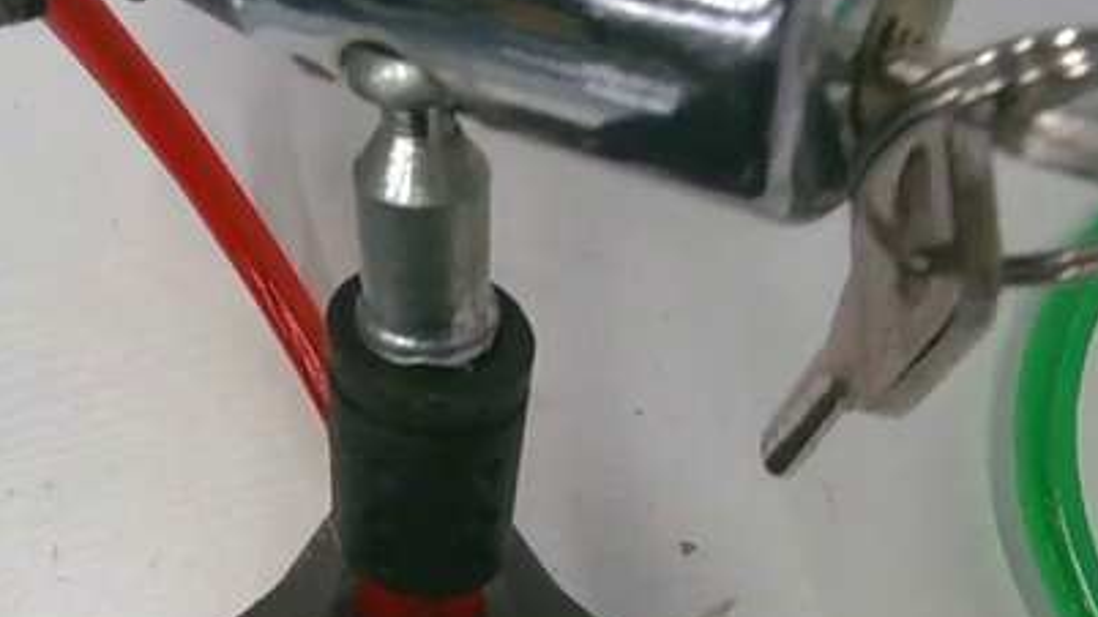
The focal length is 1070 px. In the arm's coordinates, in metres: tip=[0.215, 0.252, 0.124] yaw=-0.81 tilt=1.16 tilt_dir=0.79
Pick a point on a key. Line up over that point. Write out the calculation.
Key: pixel (910, 323)
Spot straight below the gripper: (422, 526)
Gap right in the image ≈ 0.037 m
Gap up in the image ≈ -0.001 m
Image right, in the arm's axes = (cos(yaw), sin(yaw)) = (cos(-0.81), sin(-0.81)) = (0.689, -0.724)
Image up, in the arm's axes = (-sin(yaw), cos(yaw)) = (0.724, 0.689)
Move = gap right * image right + gap up * image up = 0.037 * (0.689, -0.724) + (-0.001) * (0.724, 0.689) = (0.025, -0.027) m
New position = tip + move = (0.215, 0.252) + (0.025, -0.027) = (0.240, 0.225) m
Length of the move = sqrt(0.025^2 + (-0.027)^2) = 0.037 m
Already lined up (within 0.02 m)? 0.037 >= 0.02, so no
